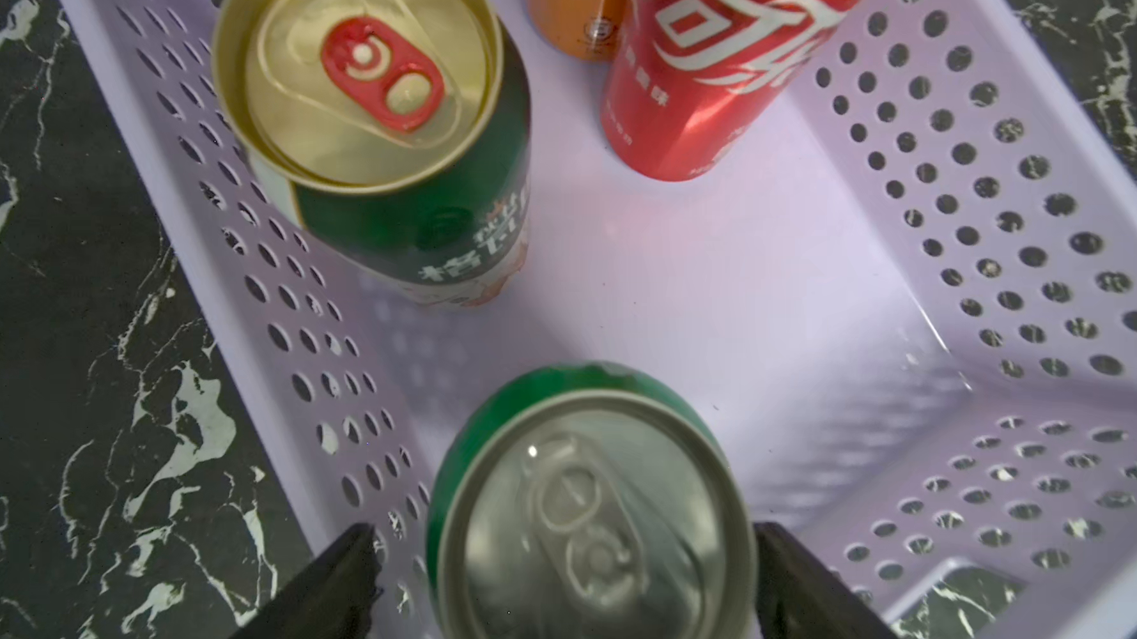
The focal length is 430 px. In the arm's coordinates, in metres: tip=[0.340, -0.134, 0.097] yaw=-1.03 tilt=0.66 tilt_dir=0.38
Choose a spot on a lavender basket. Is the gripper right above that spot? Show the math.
Lavender basket: at (964, 227)
Going straight down, the gripper lands at: (568, 545)
Gap right in the image: about 0.175 m
Gap up in the image: about 0.095 m
Image right, in the arm's axes = (cos(yaw), sin(yaw)) = (cos(-1.03), sin(-1.03)) = (0.515, -0.857)
Image up, in the arm's axes = (-sin(yaw), cos(yaw)) = (0.857, 0.515)
Move = gap right * image right + gap up * image up = 0.175 * (0.515, -0.857) + 0.095 * (0.857, 0.515) = (0.172, -0.101) m
New position = tip + move = (0.340, -0.134) + (0.172, -0.101) = (0.512, -0.235) m
Length of the move = sqrt(0.172^2 + (-0.101)^2) = 0.199 m
Lined up (within 0.02 m)? 0.199 >= 0.02, so no
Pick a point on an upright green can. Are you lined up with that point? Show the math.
Upright green can: at (585, 547)
Going straight down, the gripper lands at: (568, 545)
Gap right in the image: about 0.001 m
Gap up in the image: about 0.007 m
Image right, in the arm's axes = (cos(yaw), sin(yaw)) = (cos(-1.03), sin(-1.03)) = (0.515, -0.857)
Image up, in the arm's axes = (-sin(yaw), cos(yaw)) = (0.857, 0.515)
Move = gap right * image right + gap up * image up = 0.001 * (0.515, -0.857) + 0.007 * (0.857, 0.515) = (0.007, 0.003) m
New position = tip + move = (0.340, -0.134) + (0.007, 0.003) = (0.347, -0.131) m
Length of the move = sqrt(0.007^2 + 0.003^2) = 0.008 m
Lined up (within 0.02 m)? 0.008 < 0.02, so yes
